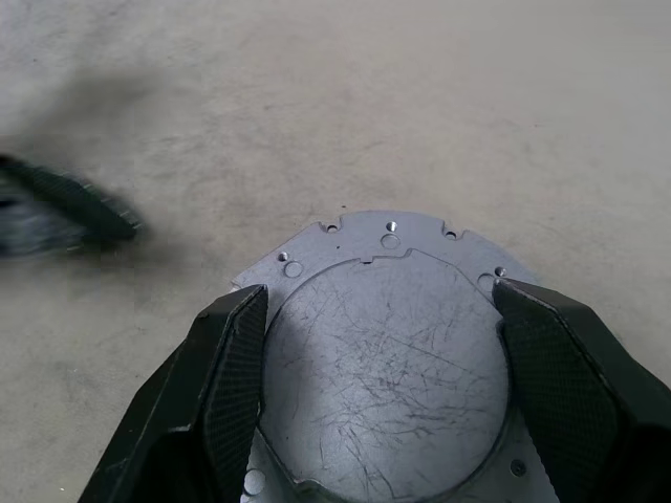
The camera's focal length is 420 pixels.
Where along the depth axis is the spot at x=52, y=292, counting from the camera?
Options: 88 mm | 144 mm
144 mm
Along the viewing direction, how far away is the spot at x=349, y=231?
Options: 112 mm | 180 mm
112 mm
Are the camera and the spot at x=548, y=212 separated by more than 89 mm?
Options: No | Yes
Yes
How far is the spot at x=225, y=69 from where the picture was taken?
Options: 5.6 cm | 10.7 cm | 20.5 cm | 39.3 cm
20.5 cm
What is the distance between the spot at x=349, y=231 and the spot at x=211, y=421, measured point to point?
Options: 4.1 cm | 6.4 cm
6.4 cm
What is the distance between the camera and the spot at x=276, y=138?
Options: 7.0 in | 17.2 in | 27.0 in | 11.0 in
7.0 in
